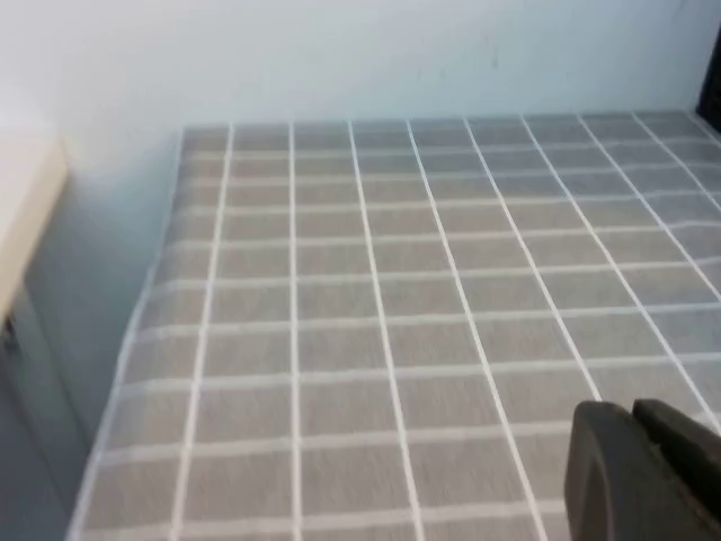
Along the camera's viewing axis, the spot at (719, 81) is 59.6 cm out.
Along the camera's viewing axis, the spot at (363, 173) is 54.6 cm out.
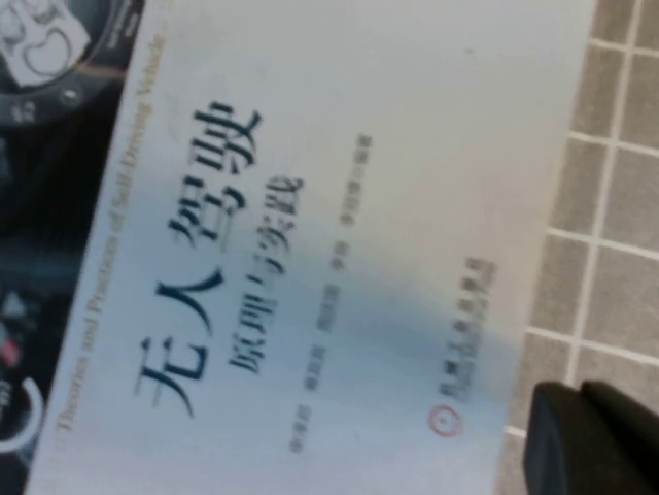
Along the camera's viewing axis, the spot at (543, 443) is 10.9 cm out.
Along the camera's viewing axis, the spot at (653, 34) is 25.5 cm out.
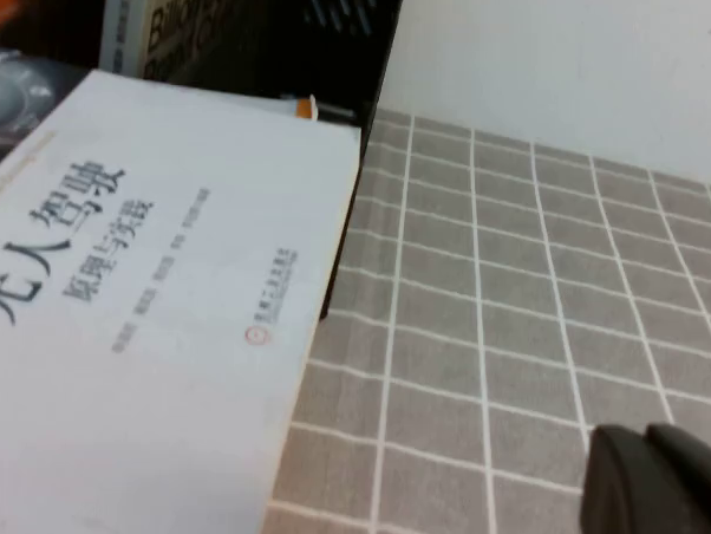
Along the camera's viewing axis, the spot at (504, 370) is 36.3 cm out.
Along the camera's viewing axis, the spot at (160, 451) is 16.9 cm out.
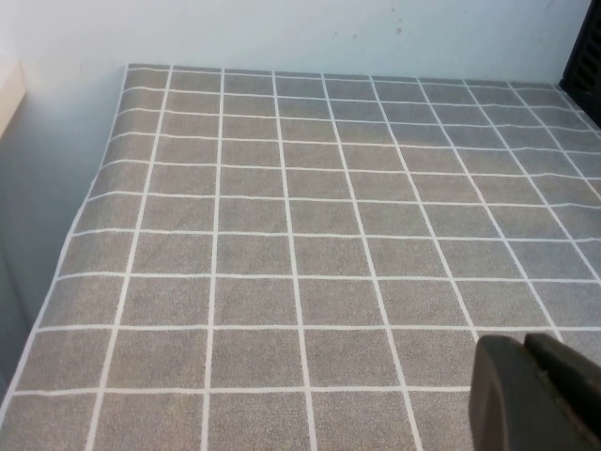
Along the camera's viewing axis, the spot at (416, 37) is 58.8 cm out.
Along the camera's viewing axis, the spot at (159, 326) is 32.1 cm out.
